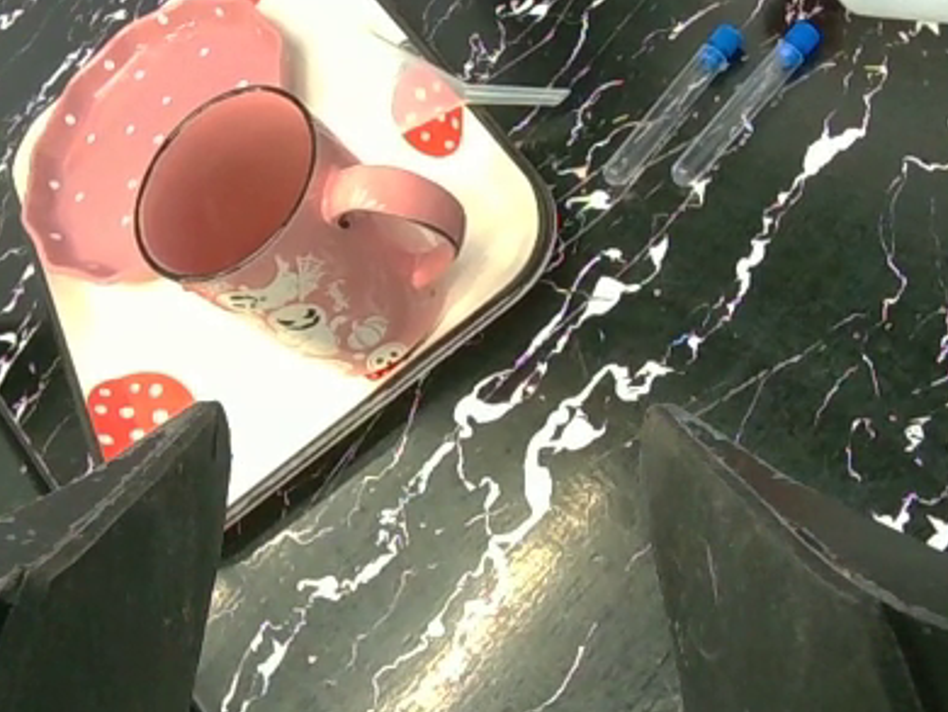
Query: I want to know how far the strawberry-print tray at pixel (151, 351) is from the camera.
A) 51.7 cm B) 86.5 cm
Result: A) 51.7 cm
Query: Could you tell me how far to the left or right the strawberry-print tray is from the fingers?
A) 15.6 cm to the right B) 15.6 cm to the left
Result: B) 15.6 cm to the left
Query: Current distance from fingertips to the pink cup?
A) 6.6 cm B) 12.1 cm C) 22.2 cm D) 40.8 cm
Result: C) 22.2 cm
